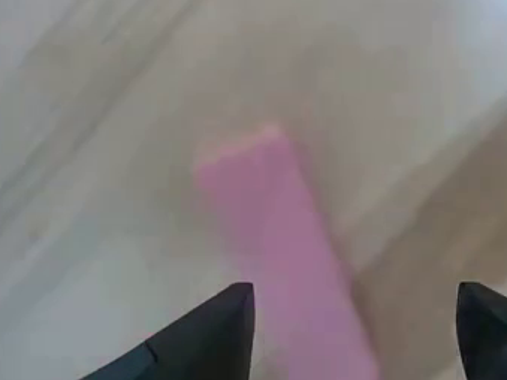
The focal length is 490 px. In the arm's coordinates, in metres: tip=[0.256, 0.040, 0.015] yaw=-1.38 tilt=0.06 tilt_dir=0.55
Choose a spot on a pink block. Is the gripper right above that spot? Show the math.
Pink block: at (250, 180)
Spot straight below the gripper: (354, 262)
Error right in the image ≈ -0.028 m
Error up in the image ≈ 0.024 m
Image right, in the arm's axes = (cos(yaw), sin(yaw)) = (cos(-1.38), sin(-1.38)) = (0.190, -0.982)
Image up, in the arm's axes = (-sin(yaw), cos(yaw)) = (0.982, 0.190)
Move = error right * image right + error up * image up = -0.028 * (0.190, -0.982) + 0.024 * (0.982, 0.190) = (0.018, 0.032) m
Goal = tip + move = (0.256, 0.040) + (0.018, 0.032) = (0.274, 0.072) m
Length of the move = sqrt(0.018^2 + 0.032^2) = 0.037 m
Lined up (within 0.02 m)? 0.037 >= 0.02, so no
